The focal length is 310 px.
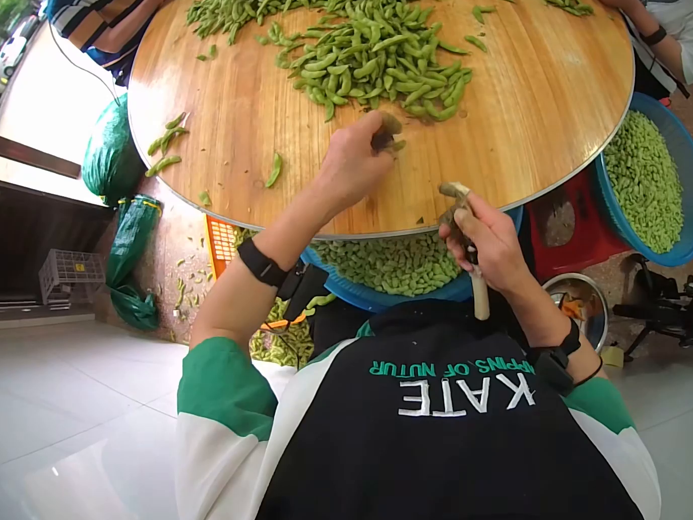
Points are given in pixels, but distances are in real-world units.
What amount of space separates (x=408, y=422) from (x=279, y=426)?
91mm

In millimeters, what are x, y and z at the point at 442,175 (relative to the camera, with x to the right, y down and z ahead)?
(120, -108, 372)

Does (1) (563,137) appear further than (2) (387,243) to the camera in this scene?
No

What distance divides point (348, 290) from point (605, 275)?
1.170 metres

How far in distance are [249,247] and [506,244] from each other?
269 millimetres

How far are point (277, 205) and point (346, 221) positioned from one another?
0.326ft

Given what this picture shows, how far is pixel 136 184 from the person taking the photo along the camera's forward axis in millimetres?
1429

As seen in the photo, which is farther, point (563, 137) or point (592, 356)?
point (563, 137)

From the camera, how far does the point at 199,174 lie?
1.450ft

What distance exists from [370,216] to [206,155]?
0.938 feet

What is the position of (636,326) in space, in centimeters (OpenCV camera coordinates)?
(131.2, 32.1, 92.8)

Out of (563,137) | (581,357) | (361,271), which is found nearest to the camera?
(581,357)

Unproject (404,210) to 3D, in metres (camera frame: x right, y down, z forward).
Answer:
(0.071, -0.062, 0.379)

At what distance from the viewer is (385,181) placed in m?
0.384

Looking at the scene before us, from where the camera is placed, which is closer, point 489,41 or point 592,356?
point 592,356

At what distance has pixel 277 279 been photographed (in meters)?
0.335

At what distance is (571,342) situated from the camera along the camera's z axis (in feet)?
0.960

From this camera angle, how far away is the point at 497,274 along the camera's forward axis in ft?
0.954

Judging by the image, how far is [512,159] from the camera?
0.354m

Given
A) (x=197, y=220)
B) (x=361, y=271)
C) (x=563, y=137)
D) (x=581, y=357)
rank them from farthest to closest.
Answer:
(x=197, y=220)
(x=361, y=271)
(x=563, y=137)
(x=581, y=357)

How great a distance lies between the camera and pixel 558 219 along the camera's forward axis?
1.021 m

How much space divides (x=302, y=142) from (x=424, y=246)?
11.77 inches

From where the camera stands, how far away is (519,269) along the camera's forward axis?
0.285m
